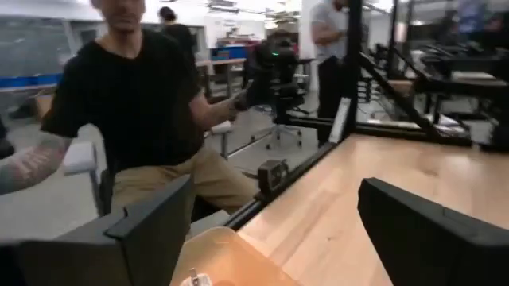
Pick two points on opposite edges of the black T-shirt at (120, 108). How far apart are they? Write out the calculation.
Real size ≈ 29.8 cm
Edges: (114, 54), (127, 168)
Size in pixels = √((127 − 114)² + (168 − 54)²) = 115 px
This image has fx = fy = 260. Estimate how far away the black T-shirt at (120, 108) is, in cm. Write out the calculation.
Depth = focal length × real size ÷ size in pixels = 260 × 29.8 ÷ 115 = 67.4 cm
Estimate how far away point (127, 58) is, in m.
0.633
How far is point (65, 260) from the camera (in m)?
0.043
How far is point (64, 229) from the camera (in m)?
1.798
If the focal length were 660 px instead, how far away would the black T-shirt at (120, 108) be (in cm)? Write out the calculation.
Depth = focal length × real size ÷ size in pixels = 660 × 29.8 ÷ 115 = 171.0 cm
